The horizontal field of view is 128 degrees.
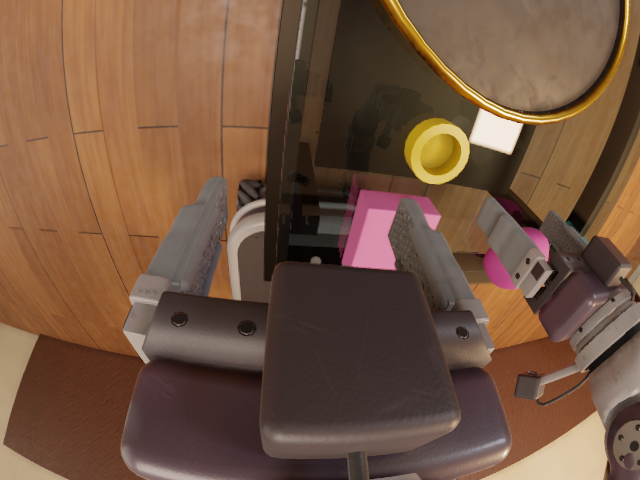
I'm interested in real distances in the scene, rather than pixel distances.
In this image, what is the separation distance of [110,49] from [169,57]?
19.2 centimetres

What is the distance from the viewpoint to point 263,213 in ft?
2.107

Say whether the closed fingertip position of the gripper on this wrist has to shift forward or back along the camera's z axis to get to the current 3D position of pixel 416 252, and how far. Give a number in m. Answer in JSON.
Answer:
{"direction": "back", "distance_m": 0.033}

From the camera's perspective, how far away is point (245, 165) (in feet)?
2.585

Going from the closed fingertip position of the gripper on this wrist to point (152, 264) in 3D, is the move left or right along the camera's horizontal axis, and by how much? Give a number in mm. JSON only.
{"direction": "left", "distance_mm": 55}

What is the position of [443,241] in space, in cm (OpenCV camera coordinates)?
(5.8, 0.1, 12.6)

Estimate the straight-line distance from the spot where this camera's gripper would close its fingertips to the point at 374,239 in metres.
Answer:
0.208

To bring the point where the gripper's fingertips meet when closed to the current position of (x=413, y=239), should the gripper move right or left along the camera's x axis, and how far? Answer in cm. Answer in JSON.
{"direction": "right", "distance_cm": 4.7}

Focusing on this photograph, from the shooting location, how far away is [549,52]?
224 millimetres

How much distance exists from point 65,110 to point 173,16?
45.6 cm

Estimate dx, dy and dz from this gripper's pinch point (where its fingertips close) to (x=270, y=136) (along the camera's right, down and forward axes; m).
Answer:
(-0.058, -0.112, 0.182)

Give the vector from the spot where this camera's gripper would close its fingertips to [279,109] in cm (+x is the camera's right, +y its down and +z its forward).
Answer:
(-4.5, -13.9, 16.0)

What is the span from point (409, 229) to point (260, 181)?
2.333 ft

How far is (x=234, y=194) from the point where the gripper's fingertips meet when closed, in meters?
0.746

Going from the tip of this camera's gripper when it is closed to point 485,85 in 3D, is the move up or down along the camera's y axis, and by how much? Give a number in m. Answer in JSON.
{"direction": "up", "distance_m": 0.164}

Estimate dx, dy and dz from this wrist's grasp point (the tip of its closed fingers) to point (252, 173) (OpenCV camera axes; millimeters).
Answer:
(-194, -177, 650)

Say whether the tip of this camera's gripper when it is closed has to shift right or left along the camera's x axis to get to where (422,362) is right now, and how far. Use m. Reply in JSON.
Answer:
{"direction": "right", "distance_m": 0.021}

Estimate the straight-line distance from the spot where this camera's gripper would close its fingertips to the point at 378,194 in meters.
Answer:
0.213

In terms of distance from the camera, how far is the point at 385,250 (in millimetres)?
366

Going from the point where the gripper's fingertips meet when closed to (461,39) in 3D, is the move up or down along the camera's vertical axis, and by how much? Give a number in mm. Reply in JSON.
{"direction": "up", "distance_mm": 198}
